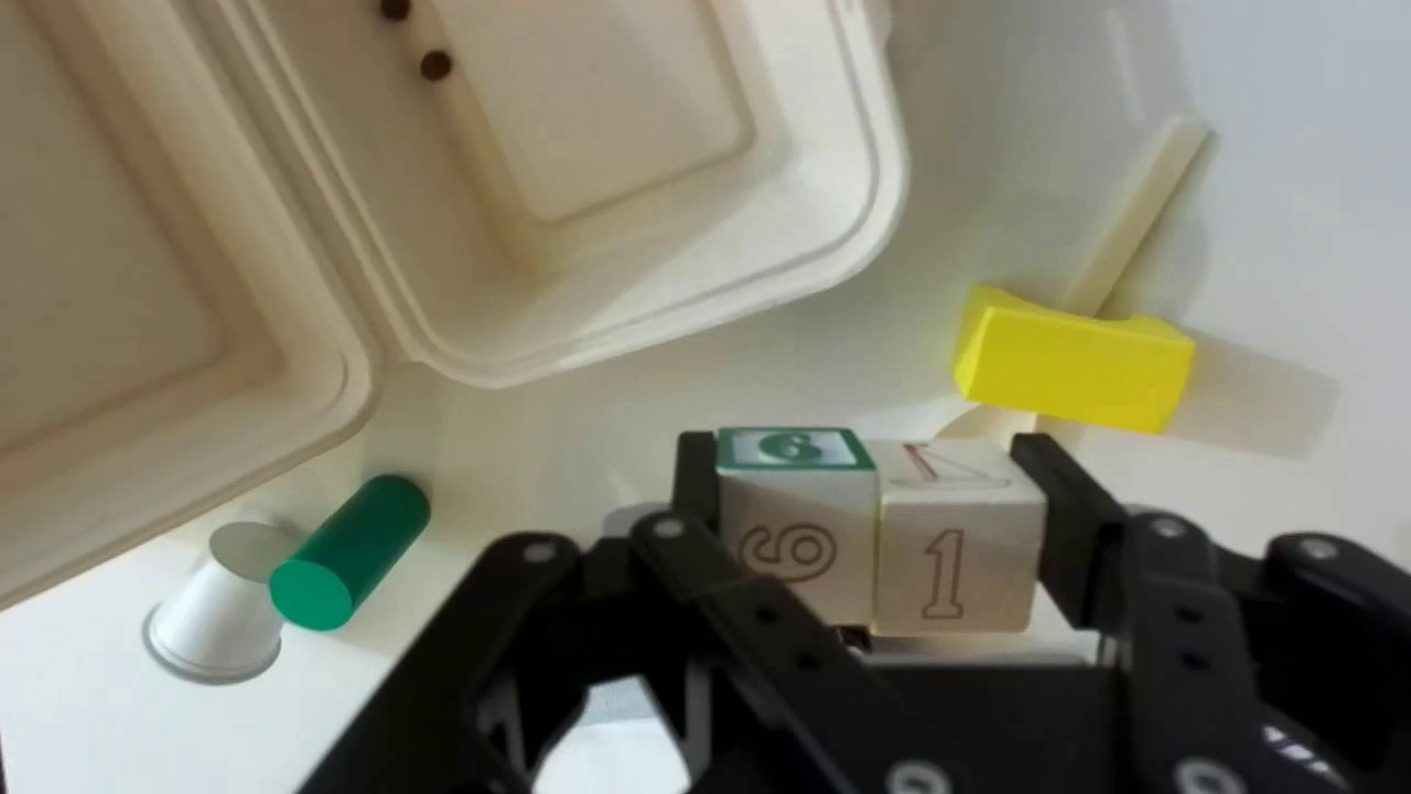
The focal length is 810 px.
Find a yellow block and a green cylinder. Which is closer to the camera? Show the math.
Yellow block: pixel (1061, 365), depth ≈ 23.5 cm
Green cylinder: pixel (325, 580), depth ≈ 26.6 cm
Compare the depths: 23.5 < 26.6
Answer: yellow block
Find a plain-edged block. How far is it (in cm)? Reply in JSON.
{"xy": [962, 511], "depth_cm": 14.2}
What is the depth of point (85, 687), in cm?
38.1
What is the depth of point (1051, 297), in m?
0.258
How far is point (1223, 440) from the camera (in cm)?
26.8
